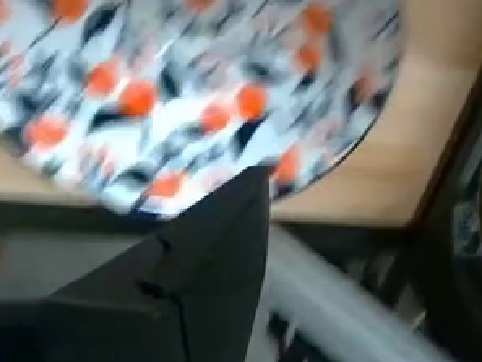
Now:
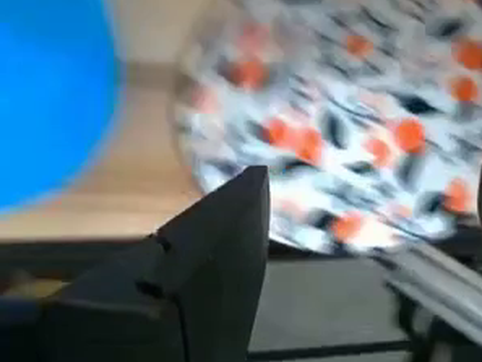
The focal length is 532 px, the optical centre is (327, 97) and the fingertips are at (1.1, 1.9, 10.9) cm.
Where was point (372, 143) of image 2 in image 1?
[206, 105]
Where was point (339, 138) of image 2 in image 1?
[170, 96]
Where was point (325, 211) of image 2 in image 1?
[143, 173]
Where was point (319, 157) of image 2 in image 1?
[144, 113]
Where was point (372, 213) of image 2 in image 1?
[196, 179]
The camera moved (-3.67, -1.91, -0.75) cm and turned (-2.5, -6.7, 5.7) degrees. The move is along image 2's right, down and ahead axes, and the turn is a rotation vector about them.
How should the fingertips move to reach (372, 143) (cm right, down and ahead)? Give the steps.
In image 1: (206, 105)
Lens distortion: small
Without the rotation = (206, 105) rotated by (2.5, 6.7, -5.7) degrees = (270, 91)
Parallax in x = 270 - 372 = -102 px
Pixels from centre = 270 - 327 = -57 px
Depth = (focal length * move right - pixels from centre * move ahead) / parallax = (532 * (-3.67) - (-57) * (-0.75)) / (-102) = (-1952.44 - 42.75) / (-102) = -1995.19 / (-102) = 19.6 cm
Right of the camera = (x - centre x) * depth / focal length = (372 - 327) * 19.6 / 532 = 1.7 cm
Down from the camera = (y - centre y) * depth / focal length = (143 - 97) * 19.6 / 532 = 1.7 cm
From the fingertips = (right, down, depth) - fingertips = (1.7, 1.7, 19.6) - (1.1, 1.9, 10.9) = (0.6, -0.2, 8.7) cm
Is that point where the fingertips would close? no
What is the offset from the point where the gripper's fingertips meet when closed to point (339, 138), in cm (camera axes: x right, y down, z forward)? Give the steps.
In image 1: (170, 96)
Lens distortion: small
Without the rotation = (170, 96) rotated by (2.5, 6.7, -5.7) degrees = (235, 85)
Parallax in x = 235 - 339 = -104 px
Pixels from centre = 235 - 327 = -92 px
Depth = (focal length * move right - pixels from centre * move ahead) / parallax = (532 * (-3.67) - (-92) * (-0.75)) / (-104) = (-1952.44 - 69) / (-104) = -2021.44 / (-104) = 19.4 cm
Right of the camera = (x - centre x) * depth / focal length = (339 - 327) * 19.4 / 532 = 0.4 cm
Down from the camera = (y - centre y) * depth / focal length = (138 - 97) * 19.4 / 532 = 1.5 cm
From the fingertips = (right, down, depth) - fingertips = (0.4, 1.5, 19.4) - (1.1, 1.9, 10.9) = (-0.7, -0.4, 8.5) cm
Is that point where the fingertips would close? no
